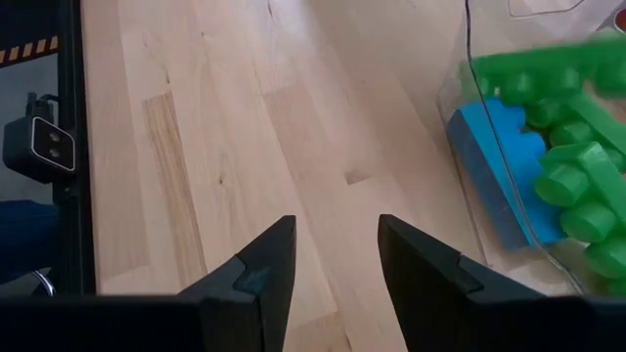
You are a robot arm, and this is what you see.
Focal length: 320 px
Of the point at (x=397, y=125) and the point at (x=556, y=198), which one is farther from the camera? point at (x=397, y=125)
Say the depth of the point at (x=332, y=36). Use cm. 37.0
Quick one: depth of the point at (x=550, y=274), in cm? 25.2
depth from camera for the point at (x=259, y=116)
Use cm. 33.1
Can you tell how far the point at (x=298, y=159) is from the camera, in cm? 30.7
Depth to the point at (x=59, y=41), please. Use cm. 39.5
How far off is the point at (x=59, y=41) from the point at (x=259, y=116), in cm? 29.3
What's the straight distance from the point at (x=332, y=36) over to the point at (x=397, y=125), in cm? 14.0
